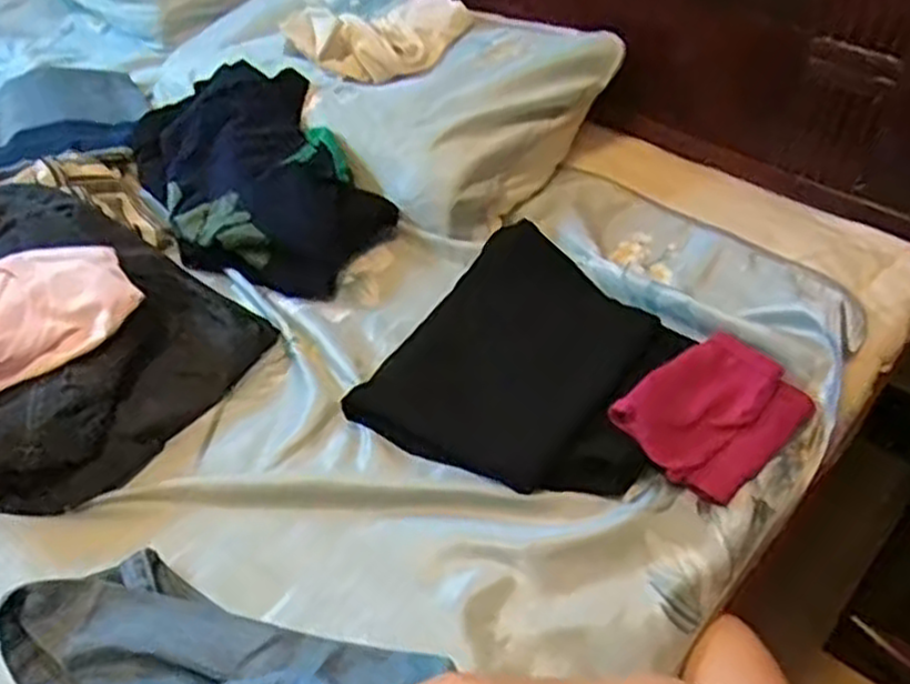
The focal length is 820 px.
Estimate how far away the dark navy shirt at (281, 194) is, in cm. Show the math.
Opposite edges: (191, 94), (332, 296)
Physical size: about 31.0 cm
Size in pixels = sqrt((332 - 191)^2 + (296 - 94)^2) = 246 px
Depth = focal length * physical size / size in pixels = 820 * 31.0 / 246 = 103.3 cm
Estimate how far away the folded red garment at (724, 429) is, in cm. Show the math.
Opposite edges: (659, 468), (772, 358)
Physical size: about 14.7 cm
Size in pixels = sqrt((772 - 659)^2 + (468 - 358)^2) = 158 px
Depth = focal length * physical size / size in pixels = 820 * 14.7 / 158 = 76.3 cm
